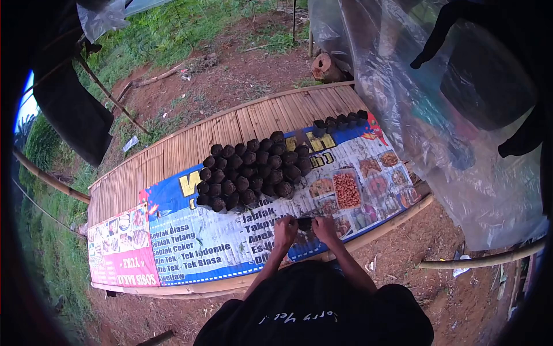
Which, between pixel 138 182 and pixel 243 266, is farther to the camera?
pixel 138 182

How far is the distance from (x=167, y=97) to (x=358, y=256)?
4028 millimetres

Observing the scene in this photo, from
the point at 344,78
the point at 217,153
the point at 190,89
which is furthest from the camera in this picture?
the point at 190,89

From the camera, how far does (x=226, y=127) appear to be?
0.904 m

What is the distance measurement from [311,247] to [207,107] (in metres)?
2.413

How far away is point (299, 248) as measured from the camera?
661mm

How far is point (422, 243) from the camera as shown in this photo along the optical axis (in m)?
1.250

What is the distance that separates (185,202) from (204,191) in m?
0.170

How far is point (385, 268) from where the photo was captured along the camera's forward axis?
1.235 meters

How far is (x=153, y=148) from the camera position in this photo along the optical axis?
35.93 inches

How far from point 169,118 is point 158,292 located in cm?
269.1

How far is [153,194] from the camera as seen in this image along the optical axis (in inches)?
31.07

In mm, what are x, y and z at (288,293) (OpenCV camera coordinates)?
(12, 268, 331)

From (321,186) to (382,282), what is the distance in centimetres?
126.2

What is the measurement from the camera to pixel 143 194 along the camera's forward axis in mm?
797

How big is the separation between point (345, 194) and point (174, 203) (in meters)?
0.806

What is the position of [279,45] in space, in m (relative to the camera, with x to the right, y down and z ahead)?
(-0.073, -2.708, 2.997)

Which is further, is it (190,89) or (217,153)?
(190,89)

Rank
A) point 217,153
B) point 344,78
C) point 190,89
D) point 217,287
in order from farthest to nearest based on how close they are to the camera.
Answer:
point 190,89 > point 344,78 > point 217,153 > point 217,287

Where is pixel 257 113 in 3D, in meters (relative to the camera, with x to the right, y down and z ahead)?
(-0.142, -0.334, 0.926)

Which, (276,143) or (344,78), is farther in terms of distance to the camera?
(344,78)

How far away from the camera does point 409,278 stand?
3.819 ft

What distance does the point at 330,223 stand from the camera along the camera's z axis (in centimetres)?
57.8
